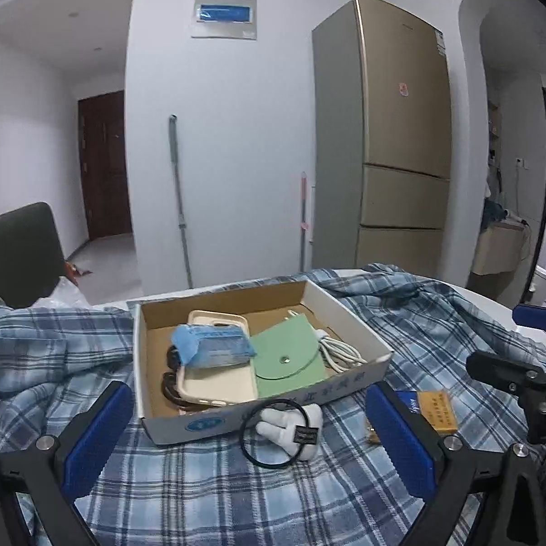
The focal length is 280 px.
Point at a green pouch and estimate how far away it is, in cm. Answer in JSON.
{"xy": [289, 361], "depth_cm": 26.4}
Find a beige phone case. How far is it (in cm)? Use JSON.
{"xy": [221, 386], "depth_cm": 25.4}
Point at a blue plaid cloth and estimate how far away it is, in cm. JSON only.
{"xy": [190, 513], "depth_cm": 15.2}
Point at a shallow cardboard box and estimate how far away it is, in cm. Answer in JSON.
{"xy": [263, 306], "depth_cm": 39.1}
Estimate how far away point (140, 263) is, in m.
1.359
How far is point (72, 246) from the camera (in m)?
3.017
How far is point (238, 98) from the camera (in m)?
1.086
